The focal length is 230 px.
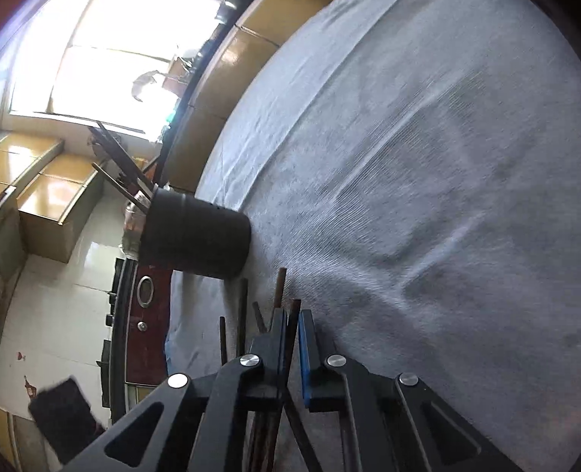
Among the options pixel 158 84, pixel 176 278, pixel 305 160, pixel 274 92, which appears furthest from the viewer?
pixel 158 84

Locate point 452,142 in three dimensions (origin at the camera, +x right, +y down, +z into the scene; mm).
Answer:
(72, -43, 80)

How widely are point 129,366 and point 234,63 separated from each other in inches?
44.86

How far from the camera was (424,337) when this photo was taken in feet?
0.239

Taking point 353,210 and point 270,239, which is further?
point 270,239

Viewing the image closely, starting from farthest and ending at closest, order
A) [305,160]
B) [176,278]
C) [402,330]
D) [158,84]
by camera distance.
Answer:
1. [158,84]
2. [176,278]
3. [305,160]
4. [402,330]

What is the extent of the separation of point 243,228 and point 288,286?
91mm

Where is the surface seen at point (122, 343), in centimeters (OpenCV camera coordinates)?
(-45.0, 27.5, 45.2)

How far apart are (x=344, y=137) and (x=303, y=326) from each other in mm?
119

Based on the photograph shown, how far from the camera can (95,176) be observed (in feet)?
3.790

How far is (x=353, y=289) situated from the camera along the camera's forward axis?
0.109 m

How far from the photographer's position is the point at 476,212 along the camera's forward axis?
0.067 meters

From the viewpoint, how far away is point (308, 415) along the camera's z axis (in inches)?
4.14

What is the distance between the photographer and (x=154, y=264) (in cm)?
18.8

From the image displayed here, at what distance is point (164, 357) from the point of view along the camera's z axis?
0.502 metres

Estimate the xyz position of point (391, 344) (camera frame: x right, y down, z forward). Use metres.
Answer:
(0.043, 0.045, 0.083)

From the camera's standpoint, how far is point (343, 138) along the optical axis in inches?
5.67

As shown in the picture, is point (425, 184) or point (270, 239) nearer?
point (425, 184)

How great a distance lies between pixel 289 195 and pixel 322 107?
8.2 centimetres

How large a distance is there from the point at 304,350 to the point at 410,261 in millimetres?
57

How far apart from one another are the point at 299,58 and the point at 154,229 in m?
0.290

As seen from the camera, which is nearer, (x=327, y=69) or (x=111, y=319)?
(x=327, y=69)

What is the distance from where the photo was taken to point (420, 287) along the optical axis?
0.081m
